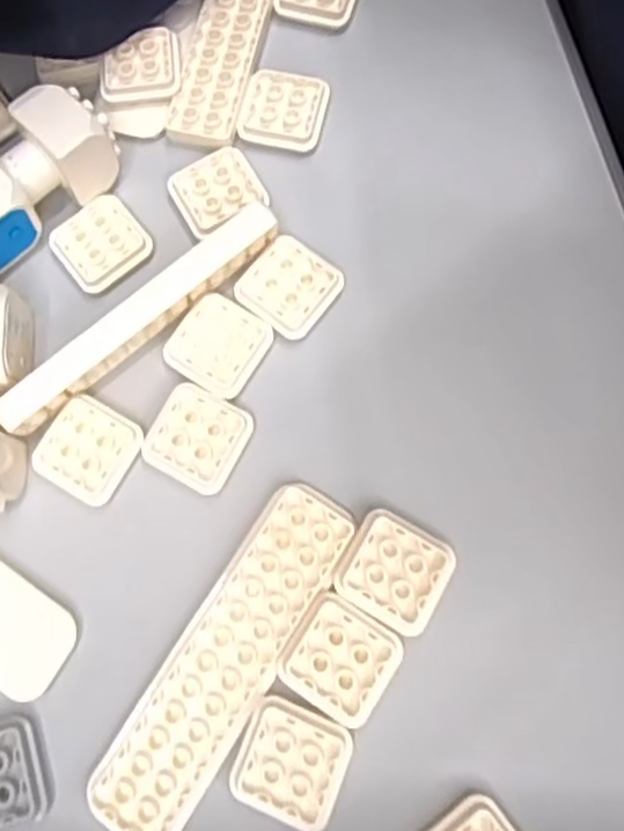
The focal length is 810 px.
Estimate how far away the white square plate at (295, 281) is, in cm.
25.9
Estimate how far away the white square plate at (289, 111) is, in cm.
27.8
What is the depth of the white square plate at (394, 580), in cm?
23.2
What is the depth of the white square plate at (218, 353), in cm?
25.6
